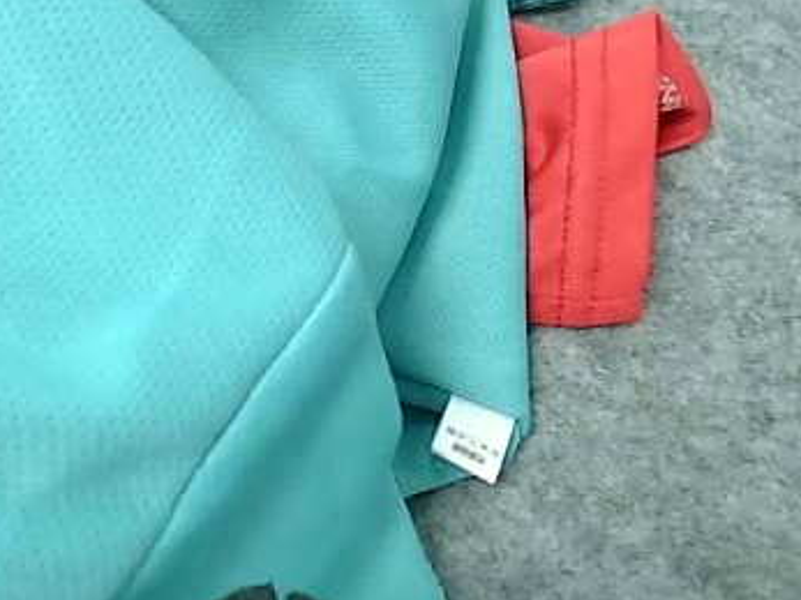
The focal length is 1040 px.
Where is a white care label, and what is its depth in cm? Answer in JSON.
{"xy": [474, 439], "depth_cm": 19.3}
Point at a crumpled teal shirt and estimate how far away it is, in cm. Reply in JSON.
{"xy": [17, 234], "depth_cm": 12.0}
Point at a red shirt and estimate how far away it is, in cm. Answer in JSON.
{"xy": [596, 162], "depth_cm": 21.0}
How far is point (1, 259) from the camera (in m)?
0.118
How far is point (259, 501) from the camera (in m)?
0.136
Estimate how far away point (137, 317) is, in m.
0.123
